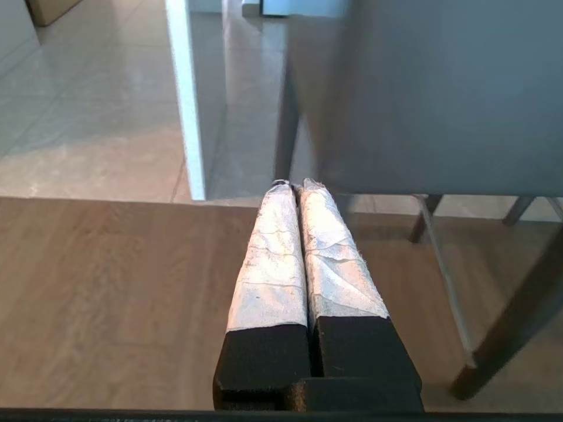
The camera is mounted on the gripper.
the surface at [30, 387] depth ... 710 mm
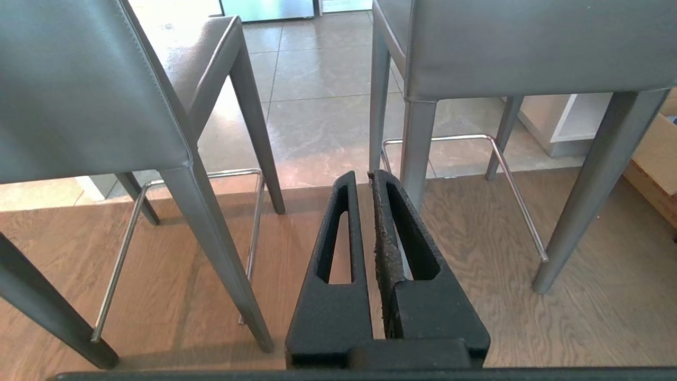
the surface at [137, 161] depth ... 373 mm
